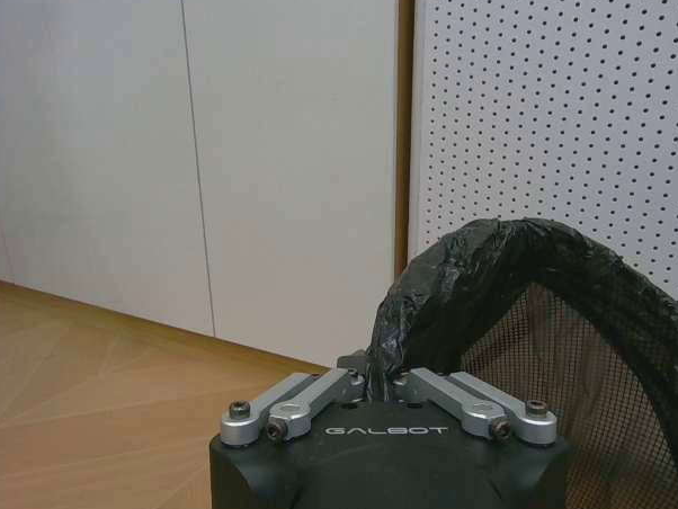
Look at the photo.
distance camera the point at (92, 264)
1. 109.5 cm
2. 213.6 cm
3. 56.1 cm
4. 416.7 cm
1. 109.5 cm
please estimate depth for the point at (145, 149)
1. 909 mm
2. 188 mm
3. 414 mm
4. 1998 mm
1. 909 mm
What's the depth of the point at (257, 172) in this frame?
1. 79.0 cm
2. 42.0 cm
1. 79.0 cm
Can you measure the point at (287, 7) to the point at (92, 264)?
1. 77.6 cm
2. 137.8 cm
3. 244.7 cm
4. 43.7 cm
1. 77.6 cm
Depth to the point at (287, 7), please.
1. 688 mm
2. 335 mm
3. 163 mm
1. 688 mm
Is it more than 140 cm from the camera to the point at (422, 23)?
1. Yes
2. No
2. No
